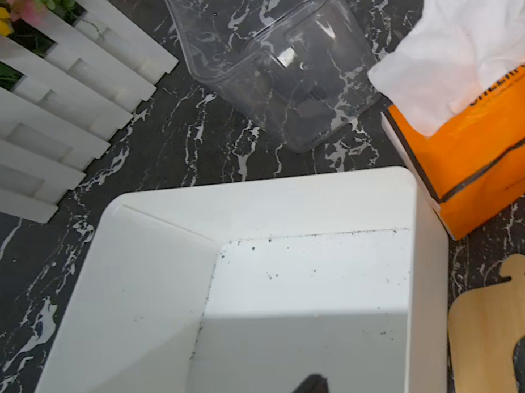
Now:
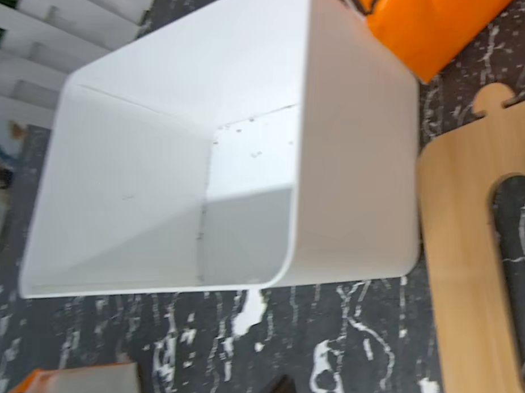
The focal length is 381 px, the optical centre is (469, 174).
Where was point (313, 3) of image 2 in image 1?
[418, 202]
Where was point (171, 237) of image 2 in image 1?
[167, 359]
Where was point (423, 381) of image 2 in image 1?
out of view
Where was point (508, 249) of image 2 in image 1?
out of view
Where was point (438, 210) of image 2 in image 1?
[466, 357]
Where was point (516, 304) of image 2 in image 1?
out of view
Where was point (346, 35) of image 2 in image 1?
[426, 219]
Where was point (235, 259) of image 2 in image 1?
[236, 385]
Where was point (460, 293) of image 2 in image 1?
out of view
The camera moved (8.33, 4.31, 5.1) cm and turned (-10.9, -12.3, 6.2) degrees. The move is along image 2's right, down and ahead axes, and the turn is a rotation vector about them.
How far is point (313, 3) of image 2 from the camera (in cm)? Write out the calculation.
In image 1: (418, 202)
Lens distortion: small, but non-square pixels can throw off triangulation
Depth by eye ≈ 16.3 cm
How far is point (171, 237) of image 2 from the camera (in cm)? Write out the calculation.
In image 1: (167, 359)
Lens distortion: small, but non-square pixels can throw off triangulation
Depth by eye ≈ 29.0 cm
